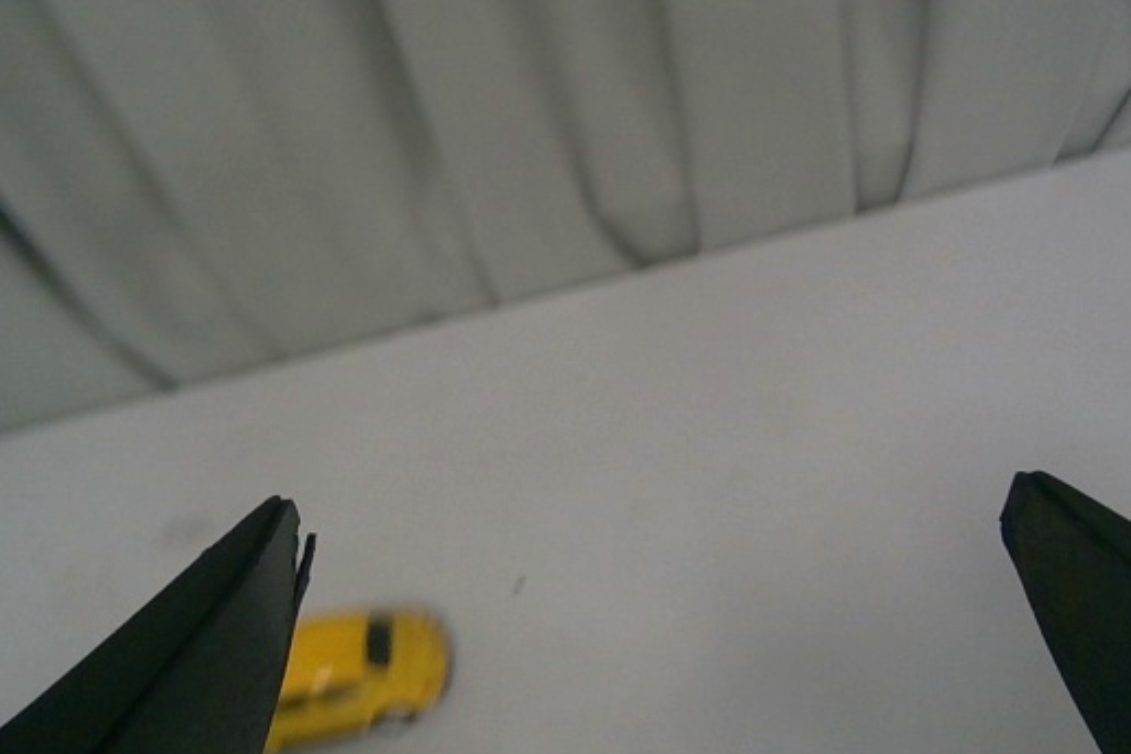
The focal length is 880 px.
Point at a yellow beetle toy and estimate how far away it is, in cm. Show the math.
Position in the image: (364, 673)
Edge pixels: (334, 614), (367, 730)
Span in the image = √((367 - 334)² + (730 - 614)²) = 121 px
Physical span ≈ 4.8 cm
Distance = focal length · physical span / span in the image = 880 · 4.8 / 121 = 34.9 cm
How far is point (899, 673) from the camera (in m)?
0.326
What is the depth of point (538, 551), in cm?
41.1
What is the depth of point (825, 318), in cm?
47.1
